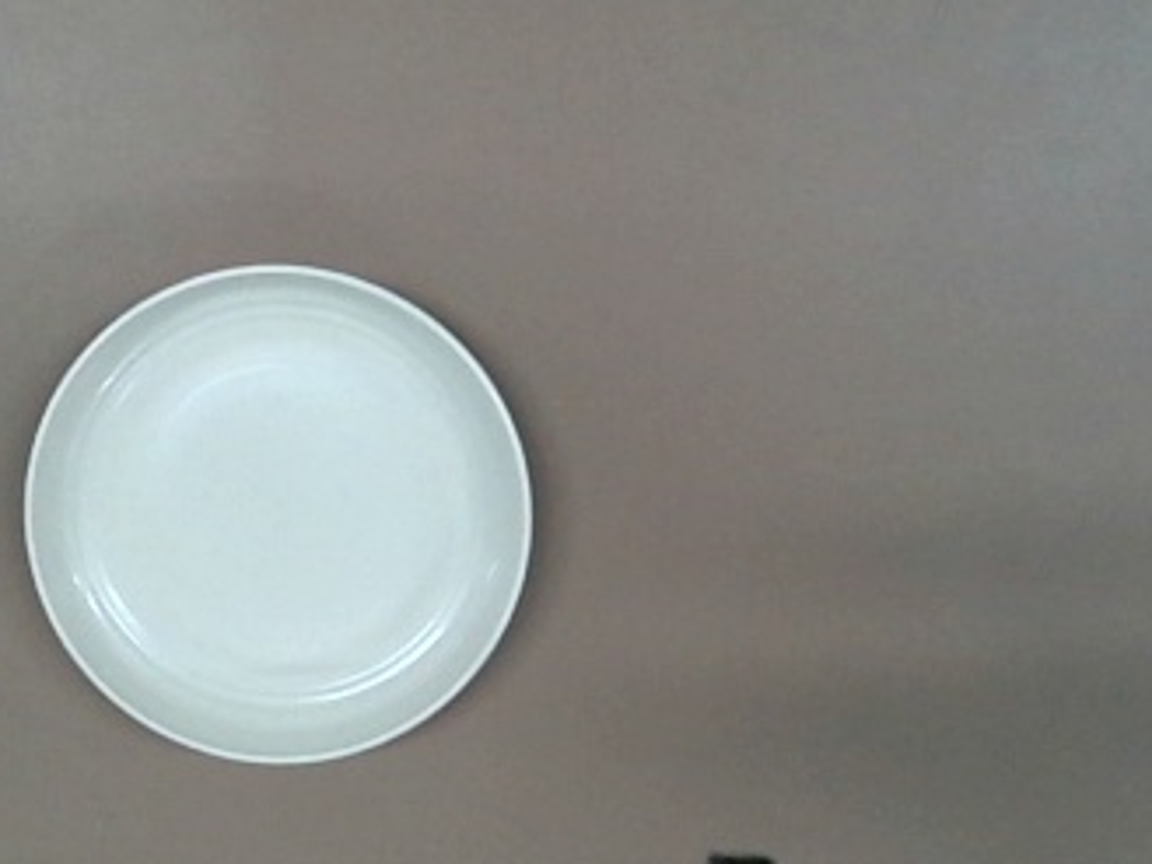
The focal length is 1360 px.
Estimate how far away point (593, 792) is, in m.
0.561
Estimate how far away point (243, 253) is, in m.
0.544
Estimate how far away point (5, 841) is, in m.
0.574
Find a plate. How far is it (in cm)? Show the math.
Position in the image: (278, 487)
Opposite edges: (26, 514), (530, 514)
Span in the image = 530 − 26 = 504 px
True span ≈ 19.8 cm
Depth = focal length × true span / span in the image = 1360 × 19.8 / 504 = 53.4 cm
